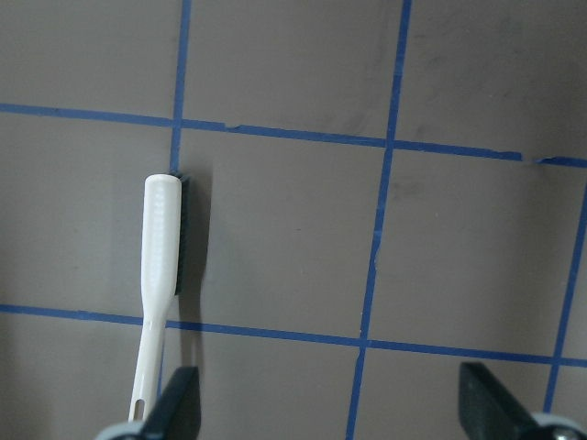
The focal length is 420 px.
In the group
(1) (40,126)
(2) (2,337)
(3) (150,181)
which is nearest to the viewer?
(3) (150,181)

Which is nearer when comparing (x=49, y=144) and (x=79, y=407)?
(x=49, y=144)

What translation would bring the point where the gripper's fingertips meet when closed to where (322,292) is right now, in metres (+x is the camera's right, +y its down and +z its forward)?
(0.017, 0.030, 0.346)

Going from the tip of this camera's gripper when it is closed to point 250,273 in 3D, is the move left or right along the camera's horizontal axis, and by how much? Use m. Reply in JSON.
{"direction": "left", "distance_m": 0.068}

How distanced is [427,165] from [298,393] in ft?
1.036

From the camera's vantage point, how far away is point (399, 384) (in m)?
0.519

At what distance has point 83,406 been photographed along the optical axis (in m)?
0.526

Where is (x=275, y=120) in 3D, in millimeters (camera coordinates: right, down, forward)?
(-27, -110, 482)

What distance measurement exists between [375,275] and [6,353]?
46.2cm

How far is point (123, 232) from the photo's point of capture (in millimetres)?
499

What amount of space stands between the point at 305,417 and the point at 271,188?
0.287 meters

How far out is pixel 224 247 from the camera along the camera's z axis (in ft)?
1.642

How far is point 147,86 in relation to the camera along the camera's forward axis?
47.7 cm

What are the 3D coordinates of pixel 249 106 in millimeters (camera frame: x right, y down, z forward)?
(-56, -125, 480)

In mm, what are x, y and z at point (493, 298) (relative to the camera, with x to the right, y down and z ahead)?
(232, 97, 505)

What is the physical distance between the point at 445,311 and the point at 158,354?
1.086 feet

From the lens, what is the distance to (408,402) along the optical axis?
52.1cm

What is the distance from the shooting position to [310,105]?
0.479 m

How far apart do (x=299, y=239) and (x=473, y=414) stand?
1.217 ft

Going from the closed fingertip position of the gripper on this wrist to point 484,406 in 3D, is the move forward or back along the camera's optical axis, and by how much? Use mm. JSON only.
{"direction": "back", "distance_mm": 34}

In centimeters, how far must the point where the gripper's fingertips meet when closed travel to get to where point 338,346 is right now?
36.9

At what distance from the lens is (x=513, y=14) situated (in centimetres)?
46.5

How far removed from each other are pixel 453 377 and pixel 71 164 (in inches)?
20.49

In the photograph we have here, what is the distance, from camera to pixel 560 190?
1.602 feet

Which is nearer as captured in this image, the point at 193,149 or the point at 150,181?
the point at 150,181

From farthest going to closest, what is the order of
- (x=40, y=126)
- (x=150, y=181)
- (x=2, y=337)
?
(x=2, y=337) → (x=40, y=126) → (x=150, y=181)
